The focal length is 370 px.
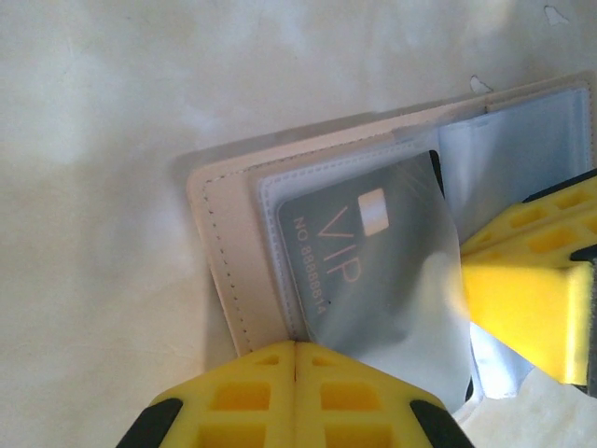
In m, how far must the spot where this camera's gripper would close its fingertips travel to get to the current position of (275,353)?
0.012

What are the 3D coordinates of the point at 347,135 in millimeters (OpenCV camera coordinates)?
(15, -25, 101)

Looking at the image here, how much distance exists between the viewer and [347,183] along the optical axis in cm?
9.6

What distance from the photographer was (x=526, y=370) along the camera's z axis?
0.438 feet

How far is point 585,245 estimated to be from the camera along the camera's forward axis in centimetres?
8.6

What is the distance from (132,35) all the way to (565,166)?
0.513 feet

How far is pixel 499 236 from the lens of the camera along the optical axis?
0.112 meters

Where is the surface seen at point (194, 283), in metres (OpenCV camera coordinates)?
(-0.023, 0.013, 0.085)

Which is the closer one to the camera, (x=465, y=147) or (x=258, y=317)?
(x=258, y=317)

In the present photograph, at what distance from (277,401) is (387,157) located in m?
0.070

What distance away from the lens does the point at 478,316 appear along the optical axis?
0.366 ft

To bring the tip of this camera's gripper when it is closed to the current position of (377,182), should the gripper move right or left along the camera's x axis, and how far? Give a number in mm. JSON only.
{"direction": "right", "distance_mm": 22}

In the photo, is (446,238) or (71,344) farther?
(446,238)

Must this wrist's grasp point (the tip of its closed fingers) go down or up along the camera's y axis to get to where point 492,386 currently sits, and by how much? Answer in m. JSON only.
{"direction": "down", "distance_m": 0.023}

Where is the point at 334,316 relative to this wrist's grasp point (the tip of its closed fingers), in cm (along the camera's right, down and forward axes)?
(1.0, -1.1, 0.1)

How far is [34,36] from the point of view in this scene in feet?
0.222

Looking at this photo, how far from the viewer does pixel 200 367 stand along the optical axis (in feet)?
0.285

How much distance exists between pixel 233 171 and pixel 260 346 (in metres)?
0.044

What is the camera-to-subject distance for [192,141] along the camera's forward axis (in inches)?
3.24

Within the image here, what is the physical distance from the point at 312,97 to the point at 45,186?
0.210ft

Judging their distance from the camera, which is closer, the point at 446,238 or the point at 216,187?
the point at 216,187

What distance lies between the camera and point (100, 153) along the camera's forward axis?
74 mm

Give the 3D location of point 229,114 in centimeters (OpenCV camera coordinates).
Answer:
(-1.5, -2.6, 8.6)

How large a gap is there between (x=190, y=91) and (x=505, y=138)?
0.339ft
